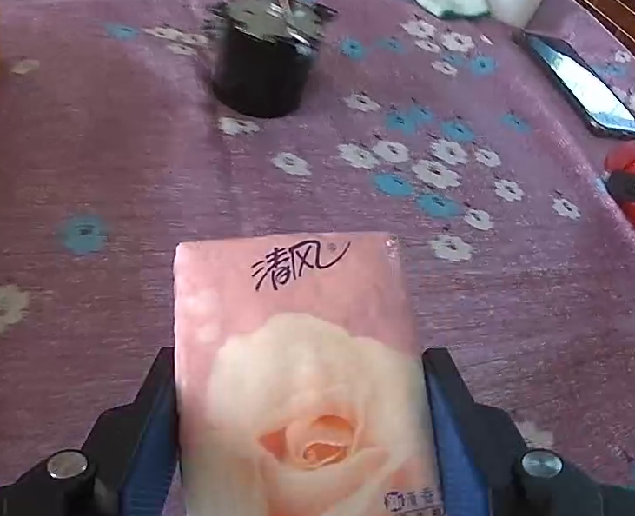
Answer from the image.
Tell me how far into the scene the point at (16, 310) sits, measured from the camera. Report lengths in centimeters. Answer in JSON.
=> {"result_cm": 18.3}
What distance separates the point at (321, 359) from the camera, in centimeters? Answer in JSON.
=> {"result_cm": 10.8}
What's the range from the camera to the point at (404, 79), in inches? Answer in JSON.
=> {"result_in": 14.4}
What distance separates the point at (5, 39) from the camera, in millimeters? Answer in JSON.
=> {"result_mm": 296}
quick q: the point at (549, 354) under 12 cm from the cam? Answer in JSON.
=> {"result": false}
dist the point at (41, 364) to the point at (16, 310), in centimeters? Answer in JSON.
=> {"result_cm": 2.6}
